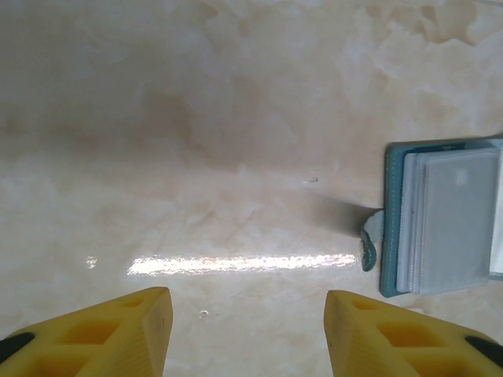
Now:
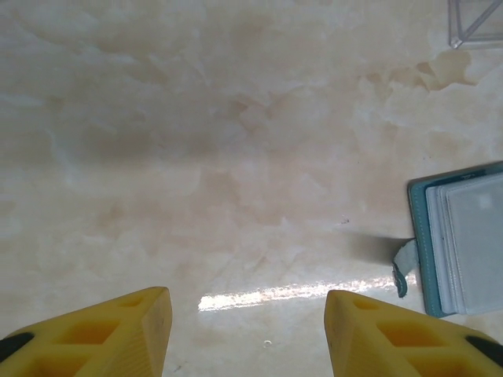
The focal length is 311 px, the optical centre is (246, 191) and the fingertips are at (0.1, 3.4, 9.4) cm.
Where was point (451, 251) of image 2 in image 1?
[419, 227]
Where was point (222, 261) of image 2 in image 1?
[159, 211]
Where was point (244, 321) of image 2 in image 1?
[178, 286]
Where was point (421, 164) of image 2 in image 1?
[404, 126]
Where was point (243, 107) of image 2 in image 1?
[212, 14]
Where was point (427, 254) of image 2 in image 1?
[393, 228]
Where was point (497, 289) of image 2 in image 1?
[453, 270]
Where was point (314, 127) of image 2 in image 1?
[296, 58]
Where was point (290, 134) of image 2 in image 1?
[266, 61]
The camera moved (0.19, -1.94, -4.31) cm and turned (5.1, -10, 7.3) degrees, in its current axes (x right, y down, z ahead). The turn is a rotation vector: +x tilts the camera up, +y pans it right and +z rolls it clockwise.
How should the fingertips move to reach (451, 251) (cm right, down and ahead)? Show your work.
Match in image 1: (419, 227)
Lens distortion: small
Without the rotation = (419, 227) rotated by (-5.1, 10, -7.3) degrees = (507, 233)
Parallax in x = 507 − 451 = 56 px
Pixels from centre = 507 − 246 = 261 px
Depth = (focal length × move right − pixels from centre × move ahead) ÷ parallax = (311 × 0.19 − 261 × (-4.31)) ÷ 56 = (59.09 − (-1124.91)) ÷ 56 = 1184 ÷ 56 = 21.1 cm
Right of the camera ≈ 14.2 cm
Down from the camera ≈ 4.2 cm
Offset = (right, down, depth) − fingertips = (14.2, 4.2, 21.1) − (0.1, 3.4, 9.4) = (14.1, 0.8, 11.7) cm
Between the fingers? no
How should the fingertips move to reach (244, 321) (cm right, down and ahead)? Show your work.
Match in image 1: (178, 286)
Lens distortion: small
Without the rotation = (178, 286) rotated by (-5.1, 10, -7.3) degrees = (246, 320)
Parallax in x = 246 − 244 = 2 px, too small to triangulate
Estimated depth ≈ 22.4 cm
Right of the camera = (x − centre x) × depth ÷ focal length = (244 − 246) × 22.4 ÷ 311 = -0.1 cm
Down from the camera = (y − centre y) × depth ÷ focal length = (321 − 191) × 22.4 ÷ 311 = 9.4 cm
Offset = (right, down, depth) − fingertips = (-0.1, 9.4, 22.4) − (0.1, 3.4, 9.4) = (-0.2, 6.0, 13.0) cm
Between the fingers? no
